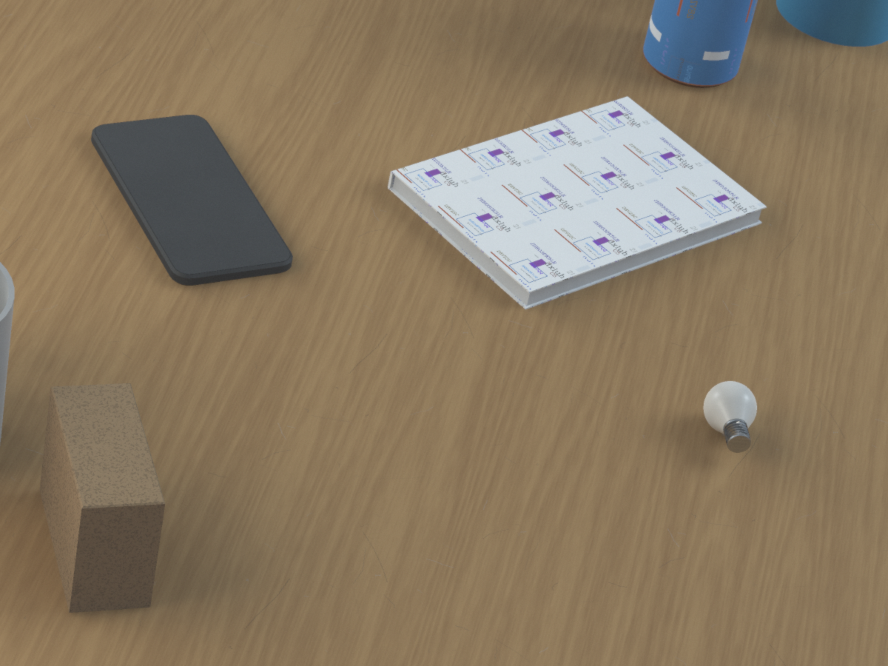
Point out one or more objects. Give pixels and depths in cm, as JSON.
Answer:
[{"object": "phone", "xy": [191, 200], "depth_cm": 171.5}]

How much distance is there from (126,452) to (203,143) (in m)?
0.378

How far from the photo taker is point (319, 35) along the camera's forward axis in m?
1.899

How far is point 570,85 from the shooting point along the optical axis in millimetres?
1902

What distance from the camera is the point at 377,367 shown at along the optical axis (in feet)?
5.356

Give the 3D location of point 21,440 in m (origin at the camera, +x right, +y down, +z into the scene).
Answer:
(-0.225, 0.057, 1.532)

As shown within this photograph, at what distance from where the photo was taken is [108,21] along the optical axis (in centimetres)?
186.9

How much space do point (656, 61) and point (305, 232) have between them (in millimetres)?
326

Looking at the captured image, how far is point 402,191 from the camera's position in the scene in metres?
1.765

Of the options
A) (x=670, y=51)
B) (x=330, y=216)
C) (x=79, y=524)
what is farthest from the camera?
(x=670, y=51)

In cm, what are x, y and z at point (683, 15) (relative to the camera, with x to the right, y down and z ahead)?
(15.7, -20.9, 189.3)

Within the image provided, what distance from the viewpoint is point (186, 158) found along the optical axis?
174.8 centimetres

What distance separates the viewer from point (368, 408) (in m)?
1.602

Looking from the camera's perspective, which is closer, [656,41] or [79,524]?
[79,524]

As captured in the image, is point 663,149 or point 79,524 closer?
point 79,524

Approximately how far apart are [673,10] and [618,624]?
1.783ft

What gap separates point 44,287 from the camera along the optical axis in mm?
1639

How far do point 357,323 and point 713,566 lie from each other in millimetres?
262
